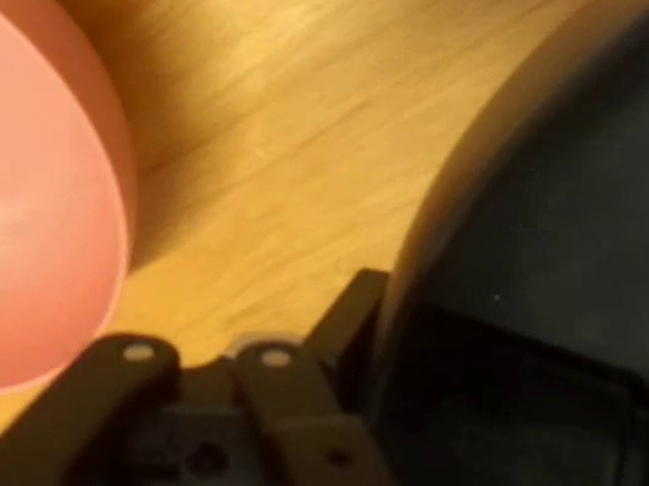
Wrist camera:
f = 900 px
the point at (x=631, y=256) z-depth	17 cm
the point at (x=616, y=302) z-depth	18 cm
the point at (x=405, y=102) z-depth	30 cm
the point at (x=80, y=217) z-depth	32 cm
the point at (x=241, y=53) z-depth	30 cm
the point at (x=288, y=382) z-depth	12 cm
